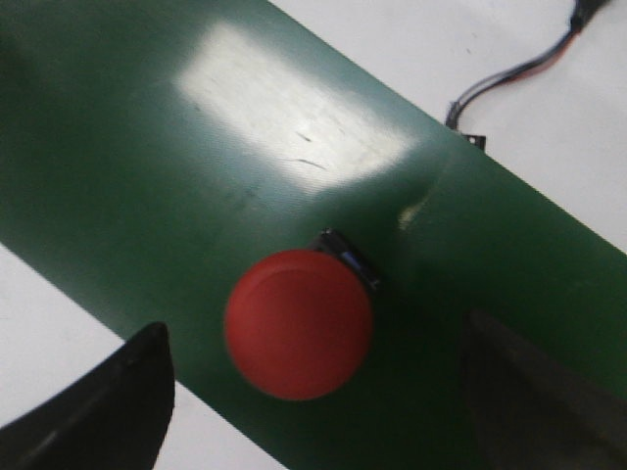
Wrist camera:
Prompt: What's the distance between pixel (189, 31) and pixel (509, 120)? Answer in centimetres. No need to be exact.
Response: roughly 16 cm

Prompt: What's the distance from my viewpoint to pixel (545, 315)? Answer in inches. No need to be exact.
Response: About 7 in from the camera.

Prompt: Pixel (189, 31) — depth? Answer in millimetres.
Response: Depth: 194 mm.

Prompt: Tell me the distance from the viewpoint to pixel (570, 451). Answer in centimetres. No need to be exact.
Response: 7 cm.

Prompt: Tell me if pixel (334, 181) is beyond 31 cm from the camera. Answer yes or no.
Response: No

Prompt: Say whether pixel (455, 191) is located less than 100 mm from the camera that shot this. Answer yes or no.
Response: No

